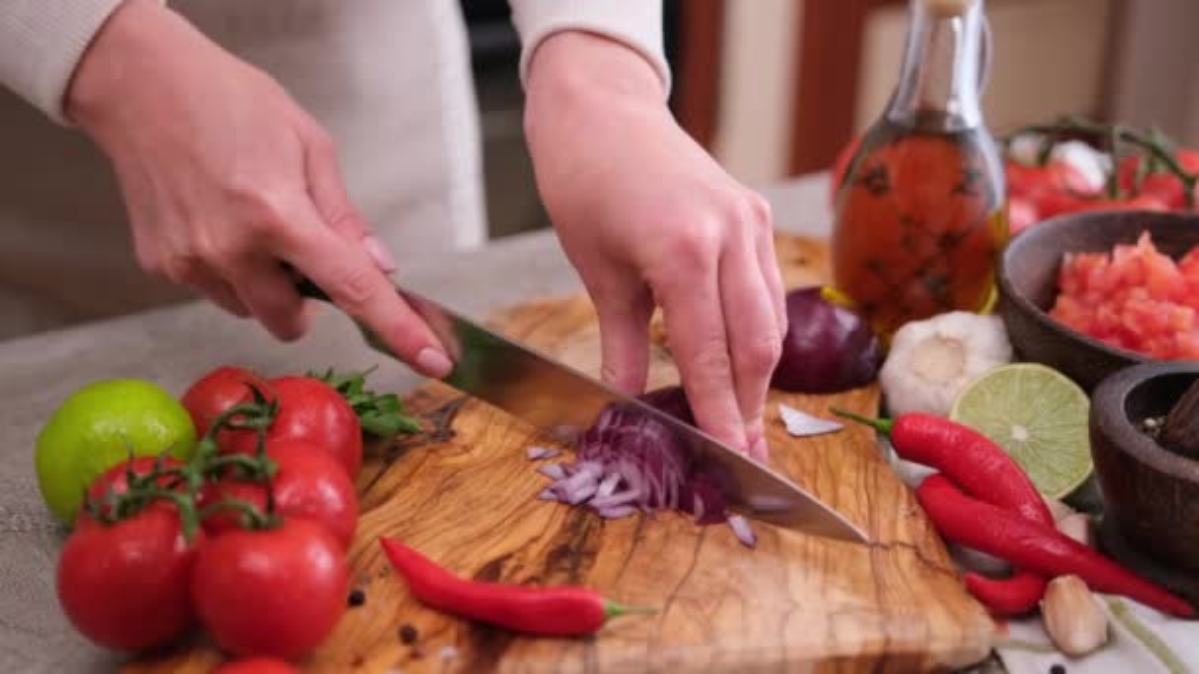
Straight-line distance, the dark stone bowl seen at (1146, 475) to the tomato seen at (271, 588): 281 millimetres.
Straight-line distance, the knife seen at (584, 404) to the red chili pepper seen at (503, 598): 106 millimetres.
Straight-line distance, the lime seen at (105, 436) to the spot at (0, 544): 71 millimetres.
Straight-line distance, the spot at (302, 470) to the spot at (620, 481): 121 millimetres.
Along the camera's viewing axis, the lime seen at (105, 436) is 620 millimetres out.
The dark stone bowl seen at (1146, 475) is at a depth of 588 millimetres.
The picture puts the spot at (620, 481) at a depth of 651 millimetres.
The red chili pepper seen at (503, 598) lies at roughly 580 millimetres from the camera.
